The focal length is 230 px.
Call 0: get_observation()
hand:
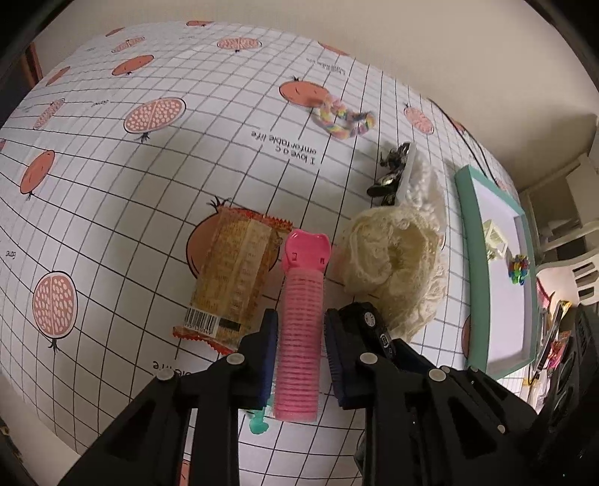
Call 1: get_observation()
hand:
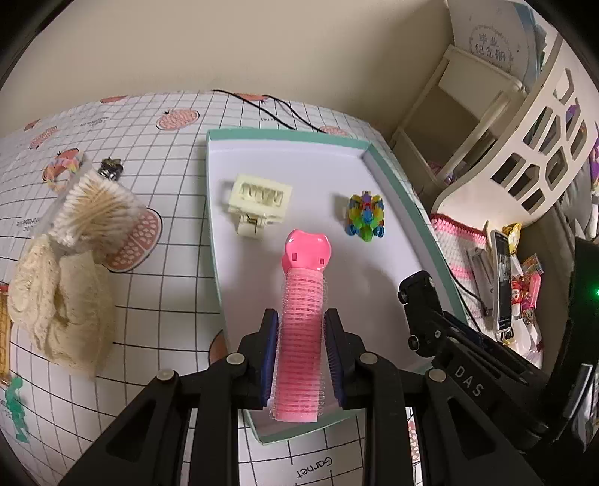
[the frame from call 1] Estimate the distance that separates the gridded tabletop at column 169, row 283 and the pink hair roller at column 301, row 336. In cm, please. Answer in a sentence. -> A straight line from the gridded tabletop at column 169, row 283 to the pink hair roller at column 301, row 336 would be 11.6 centimetres long.
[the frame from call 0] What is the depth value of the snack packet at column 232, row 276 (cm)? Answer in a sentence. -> The picture puts the snack packet at column 232, row 276 at a depth of 13.5 centimetres.
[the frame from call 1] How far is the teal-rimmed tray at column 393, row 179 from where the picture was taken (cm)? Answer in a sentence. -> The distance between the lens and the teal-rimmed tray at column 393, row 179 is 27.4 centimetres.
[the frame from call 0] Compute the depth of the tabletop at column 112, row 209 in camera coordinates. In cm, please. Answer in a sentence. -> Relative to the camera, the tabletop at column 112, row 209 sits at a depth of 14.4 centimetres.
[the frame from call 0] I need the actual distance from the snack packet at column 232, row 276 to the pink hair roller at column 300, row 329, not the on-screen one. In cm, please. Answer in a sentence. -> The distance from the snack packet at column 232, row 276 to the pink hair roller at column 300, row 329 is 5.2 centimetres.
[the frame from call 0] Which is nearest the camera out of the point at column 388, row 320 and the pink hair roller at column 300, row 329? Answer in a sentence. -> Of the two, the point at column 388, row 320 and the pink hair roller at column 300, row 329, the one nearest the camera is the pink hair roller at column 300, row 329.
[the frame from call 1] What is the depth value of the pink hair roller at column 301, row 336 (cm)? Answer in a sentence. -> The pink hair roller at column 301, row 336 is at a depth of 10.9 centimetres.
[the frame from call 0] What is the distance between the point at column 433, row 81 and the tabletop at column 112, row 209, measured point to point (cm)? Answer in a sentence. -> The distance from the point at column 433, row 81 to the tabletop at column 112, row 209 is 56.5 centimetres.
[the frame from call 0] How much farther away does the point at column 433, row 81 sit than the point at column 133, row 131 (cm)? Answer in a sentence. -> The distance from the camera to the point at column 433, row 81 minus the distance to the point at column 133, row 131 comes out to 14.2 centimetres.
